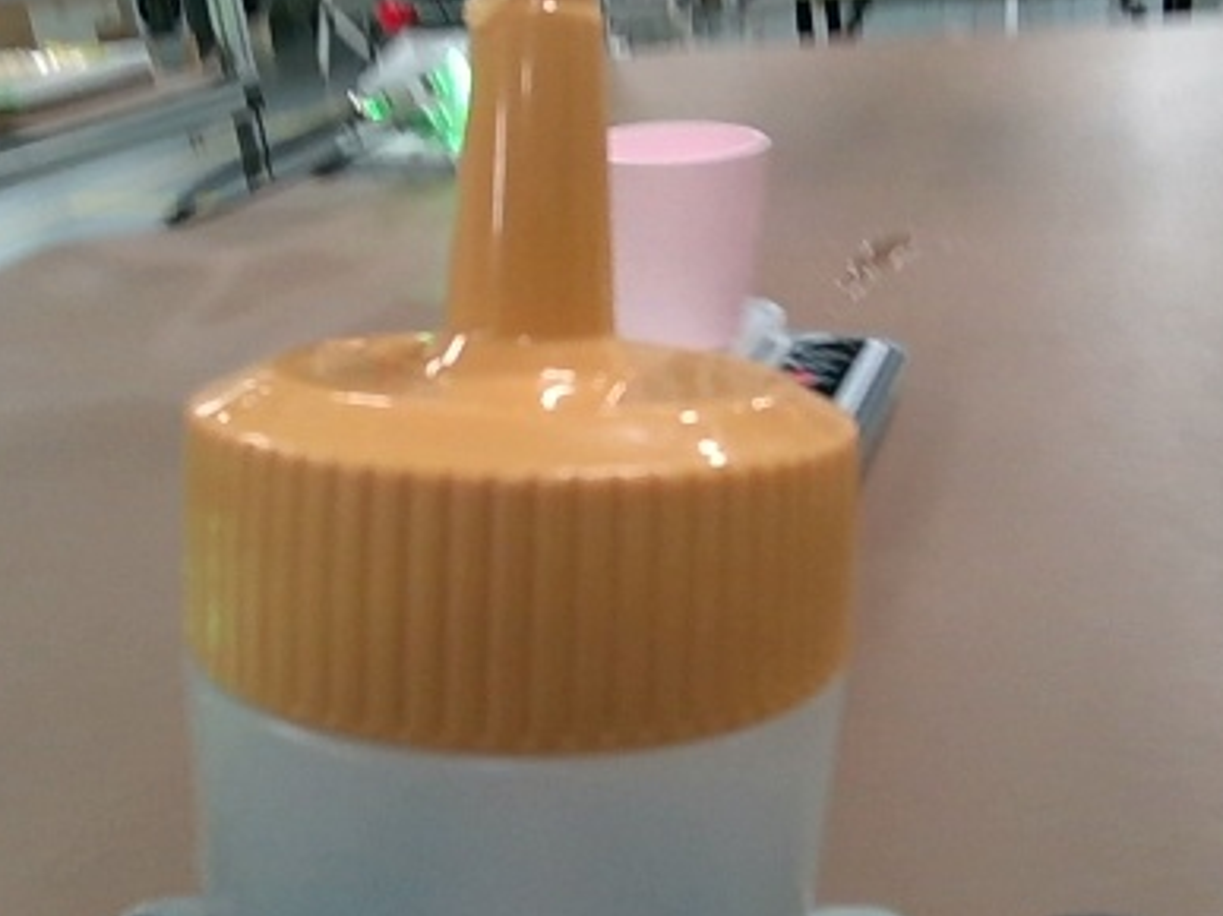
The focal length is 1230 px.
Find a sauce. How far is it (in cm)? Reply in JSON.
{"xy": [519, 677], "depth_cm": 8.3}
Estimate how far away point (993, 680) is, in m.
0.345
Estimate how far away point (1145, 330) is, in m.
0.576
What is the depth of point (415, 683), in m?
0.084
